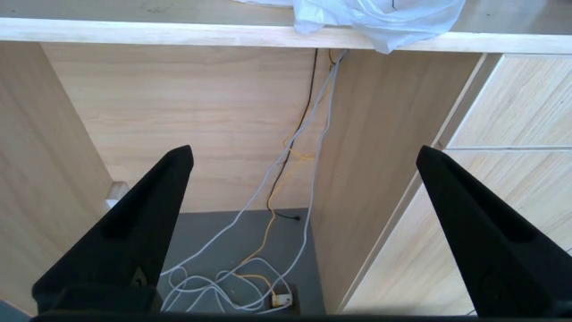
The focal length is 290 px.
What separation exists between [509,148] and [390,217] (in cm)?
20.1

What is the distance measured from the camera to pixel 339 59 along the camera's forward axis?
695 mm

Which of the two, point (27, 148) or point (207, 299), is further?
point (207, 299)

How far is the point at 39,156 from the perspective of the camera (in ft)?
2.130

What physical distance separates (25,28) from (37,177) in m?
0.536

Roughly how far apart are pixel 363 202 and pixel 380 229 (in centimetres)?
8.6

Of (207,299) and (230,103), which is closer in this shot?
(230,103)

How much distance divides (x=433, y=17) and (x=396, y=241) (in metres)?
0.387

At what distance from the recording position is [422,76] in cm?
40.6

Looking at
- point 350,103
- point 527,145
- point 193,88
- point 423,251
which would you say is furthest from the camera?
point 193,88

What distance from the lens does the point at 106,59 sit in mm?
686

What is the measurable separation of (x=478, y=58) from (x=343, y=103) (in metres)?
0.394

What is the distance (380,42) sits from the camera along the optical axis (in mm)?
245

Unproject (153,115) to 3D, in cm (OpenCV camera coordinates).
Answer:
(-36.4, -15.1, 81.3)

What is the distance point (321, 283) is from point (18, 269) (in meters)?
0.797

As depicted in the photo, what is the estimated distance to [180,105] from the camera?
79.5 cm

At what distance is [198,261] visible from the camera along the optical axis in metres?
1.030

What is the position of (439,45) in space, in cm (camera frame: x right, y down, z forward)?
(15.1, -12.3, 28.6)

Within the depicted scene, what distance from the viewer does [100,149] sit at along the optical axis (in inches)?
34.87

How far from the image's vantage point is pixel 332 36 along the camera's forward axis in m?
0.255

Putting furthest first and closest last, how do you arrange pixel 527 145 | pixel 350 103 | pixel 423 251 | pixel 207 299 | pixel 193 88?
pixel 207 299 > pixel 193 88 > pixel 350 103 > pixel 423 251 > pixel 527 145

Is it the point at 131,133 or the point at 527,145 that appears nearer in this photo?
the point at 527,145

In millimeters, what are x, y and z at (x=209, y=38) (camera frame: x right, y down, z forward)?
(-65, -114, 254)
